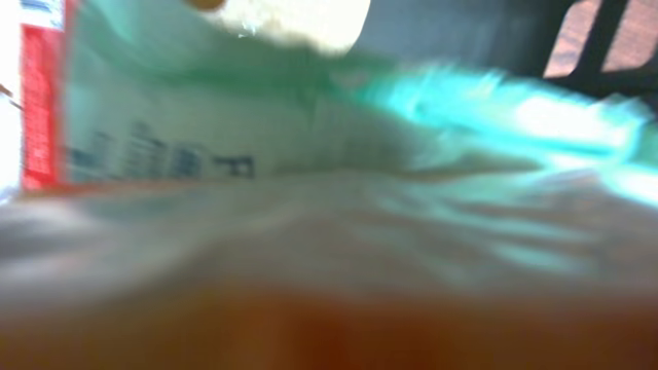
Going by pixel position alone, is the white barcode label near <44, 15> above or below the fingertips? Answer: above
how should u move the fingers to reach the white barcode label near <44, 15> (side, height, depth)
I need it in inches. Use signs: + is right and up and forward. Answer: (-3.2, 2.9, 1.4)
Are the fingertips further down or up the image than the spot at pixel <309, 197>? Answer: down
